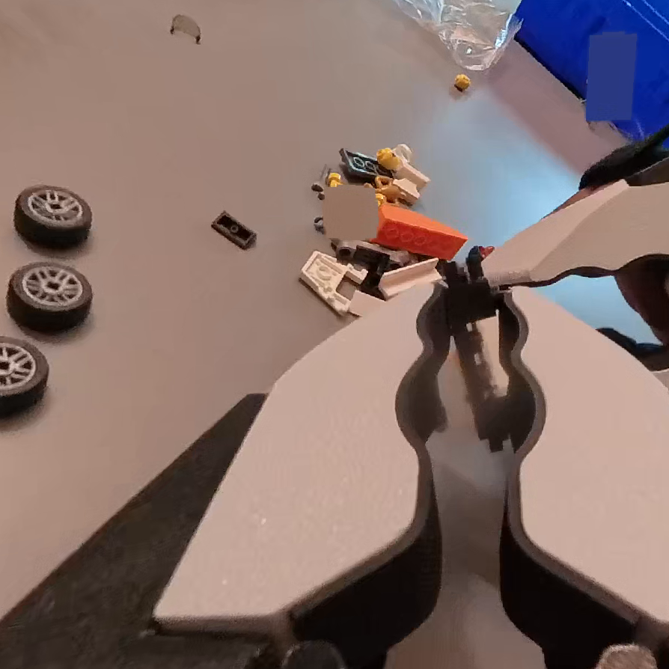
the chassis at (478, 367) observed depth ... 5.1 inches.
farther from camera (the surface at (381, 163) vs the plastic bag at (443, 5)) ... The plastic bag at (443, 5).
camera depth of the surface at (75, 239) ... 9.0 inches.
the surface at (575, 542) vs the surface at (368, 60) closest ... The surface at (575, 542).
depth difference (the surface at (329, 86) farther than the surface at (163, 167)) ... 4.3 inches.
d(the chassis at (478, 367), the surface at (244, 645)) ... 3.2 inches.
range the plastic bag at (443, 5) to the surface at (575, 542) ... 21.7 inches.
